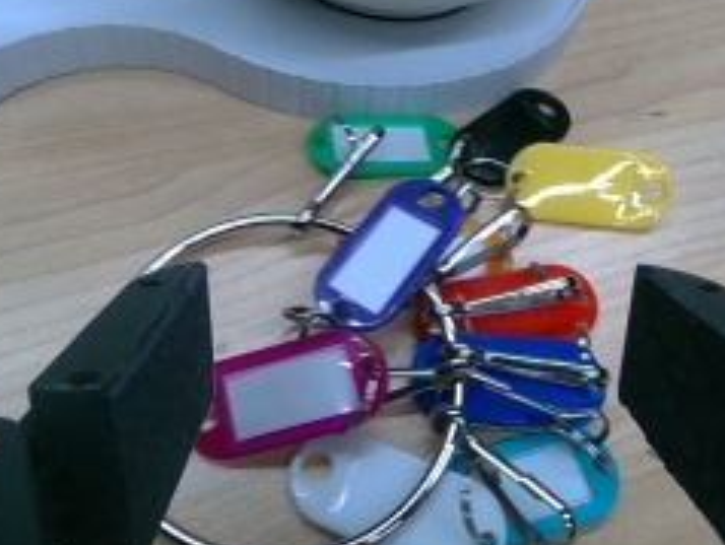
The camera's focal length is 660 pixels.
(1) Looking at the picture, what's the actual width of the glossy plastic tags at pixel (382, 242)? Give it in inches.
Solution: 0.8 inches
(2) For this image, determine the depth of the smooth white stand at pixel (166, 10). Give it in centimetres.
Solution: 20.3 centimetres
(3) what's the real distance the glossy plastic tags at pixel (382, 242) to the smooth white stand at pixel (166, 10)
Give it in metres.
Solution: 0.107 metres
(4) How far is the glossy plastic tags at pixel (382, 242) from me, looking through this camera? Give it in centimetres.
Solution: 16.1 centimetres
